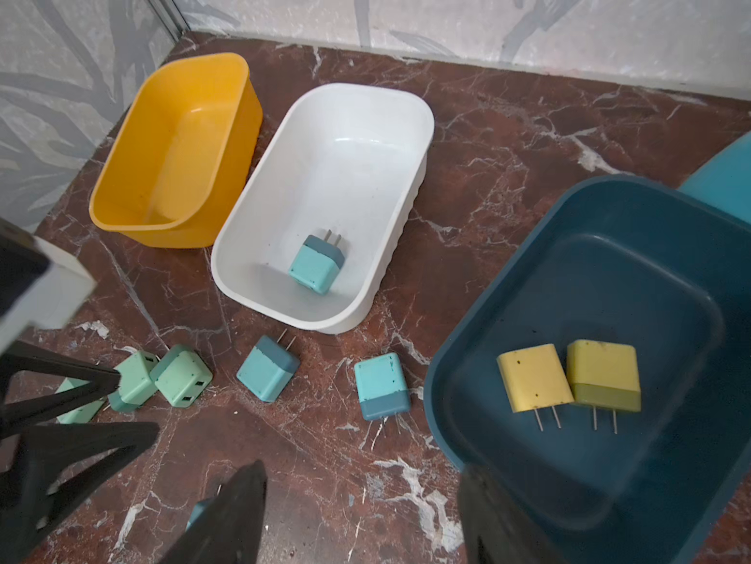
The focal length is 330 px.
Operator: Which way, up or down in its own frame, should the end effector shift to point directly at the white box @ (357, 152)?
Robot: In gripper coordinates, the vertical direction toward the white box @ (357, 152) is up.
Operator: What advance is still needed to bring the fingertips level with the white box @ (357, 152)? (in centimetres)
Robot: 36.4 cm along the approach axis.
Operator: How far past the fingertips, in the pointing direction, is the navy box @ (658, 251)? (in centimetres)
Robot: 19.8 cm ahead.
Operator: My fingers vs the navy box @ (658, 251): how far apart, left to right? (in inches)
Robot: 9.8 in right to line up with the navy box @ (658, 251).
